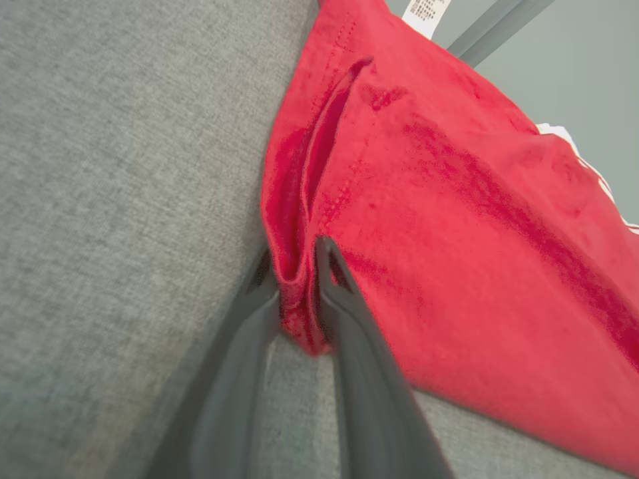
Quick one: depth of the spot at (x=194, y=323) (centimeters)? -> About 7.7 cm
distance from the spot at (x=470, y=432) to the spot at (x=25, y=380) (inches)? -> About 5.1 in
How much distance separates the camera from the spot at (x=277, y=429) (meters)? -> About 0.081 m
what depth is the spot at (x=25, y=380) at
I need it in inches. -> About 2.2 in
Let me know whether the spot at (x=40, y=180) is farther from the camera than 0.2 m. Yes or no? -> No
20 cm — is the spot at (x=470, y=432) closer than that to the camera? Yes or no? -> Yes
